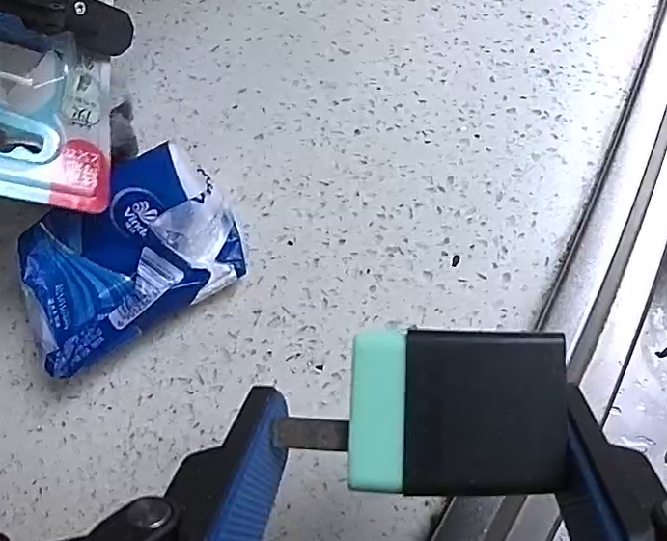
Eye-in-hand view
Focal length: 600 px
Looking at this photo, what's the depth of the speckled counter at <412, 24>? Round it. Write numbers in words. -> twenty-two centimetres
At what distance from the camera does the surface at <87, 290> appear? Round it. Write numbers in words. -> eighteen centimetres
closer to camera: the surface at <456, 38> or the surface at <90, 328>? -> the surface at <90, 328>
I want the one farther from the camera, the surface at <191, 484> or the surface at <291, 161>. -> the surface at <291, 161>
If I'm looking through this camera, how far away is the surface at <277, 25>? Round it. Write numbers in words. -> twenty-three centimetres
